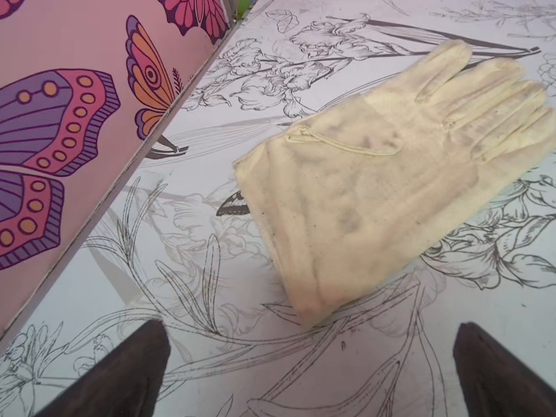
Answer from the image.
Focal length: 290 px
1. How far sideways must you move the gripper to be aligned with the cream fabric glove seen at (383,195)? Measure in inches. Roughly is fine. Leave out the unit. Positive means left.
-2
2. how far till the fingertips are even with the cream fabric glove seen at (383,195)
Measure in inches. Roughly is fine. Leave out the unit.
4
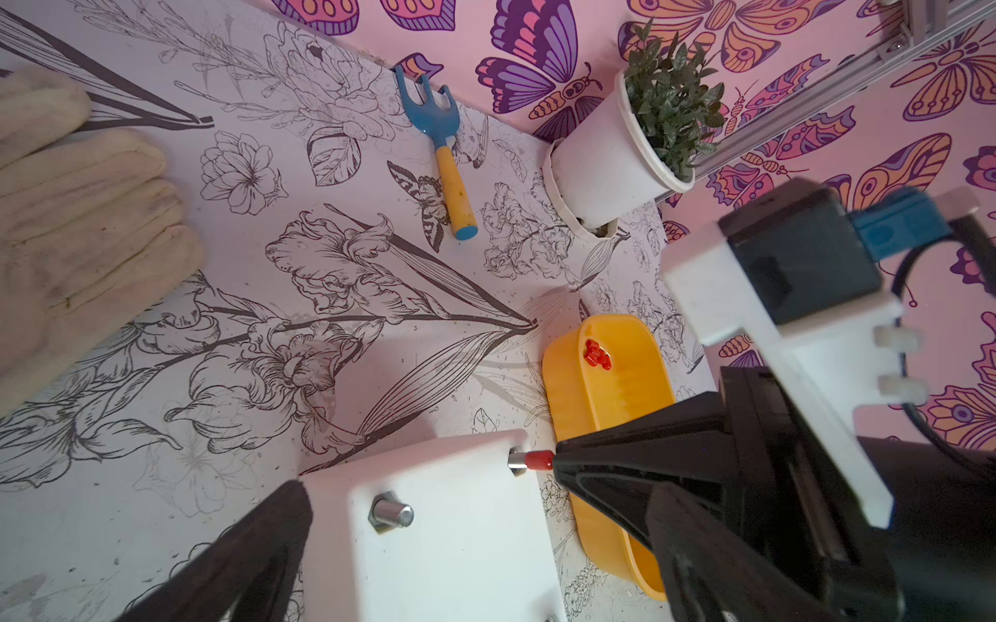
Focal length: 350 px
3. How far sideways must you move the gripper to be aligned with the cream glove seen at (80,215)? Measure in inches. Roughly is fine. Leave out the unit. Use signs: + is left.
9
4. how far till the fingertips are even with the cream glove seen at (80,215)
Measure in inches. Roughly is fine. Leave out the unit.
5
